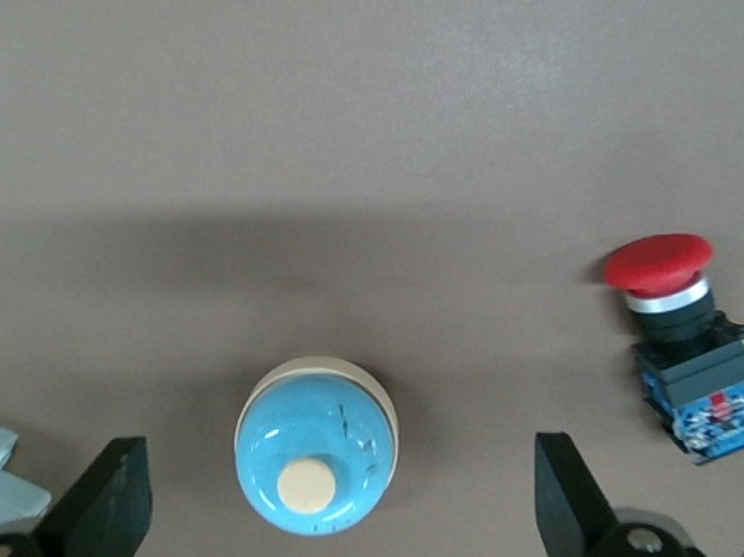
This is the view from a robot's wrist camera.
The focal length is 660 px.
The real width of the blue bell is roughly 6.0 cm.
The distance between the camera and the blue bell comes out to 22.8 cm.
